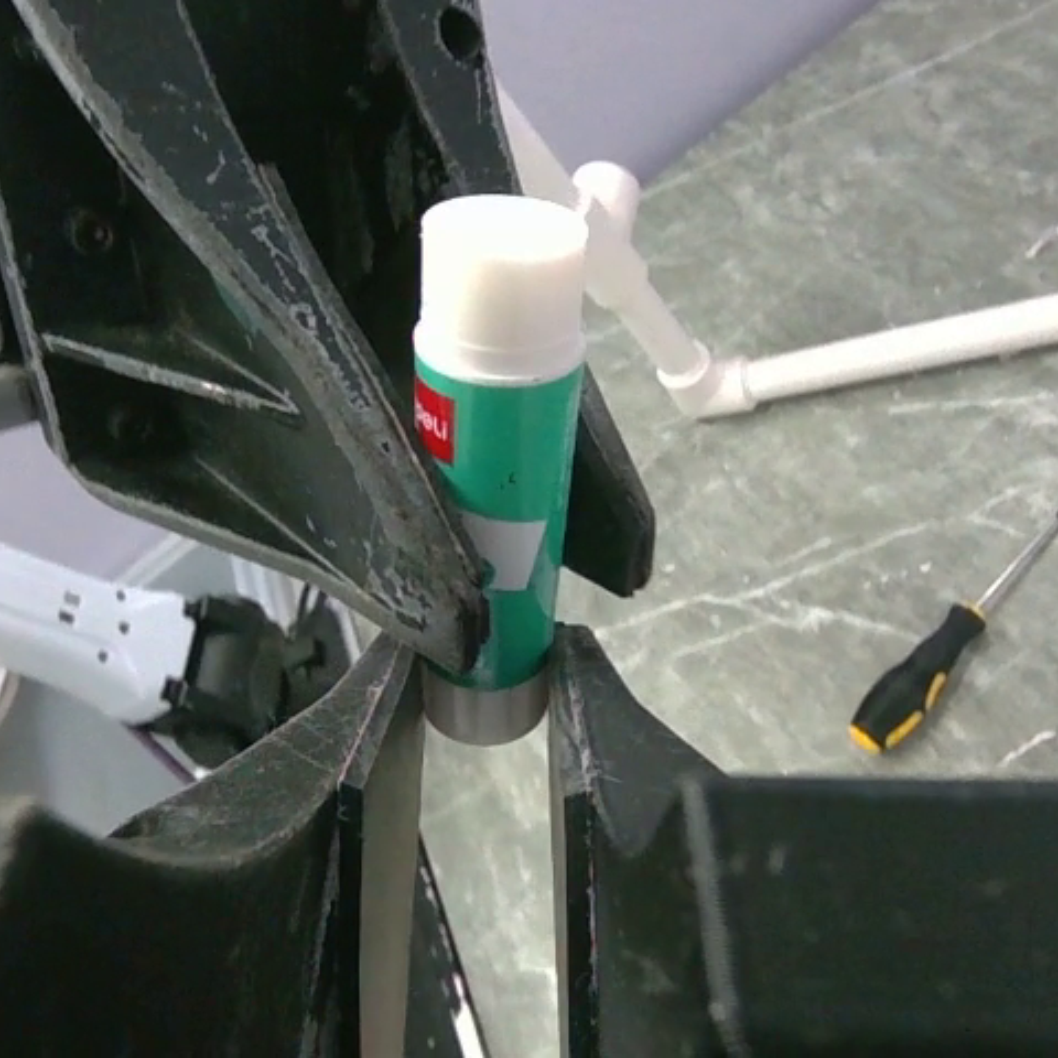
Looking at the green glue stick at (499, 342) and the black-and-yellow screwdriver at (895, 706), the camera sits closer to the green glue stick.
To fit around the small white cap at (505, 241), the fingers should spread seventeen millimetres.
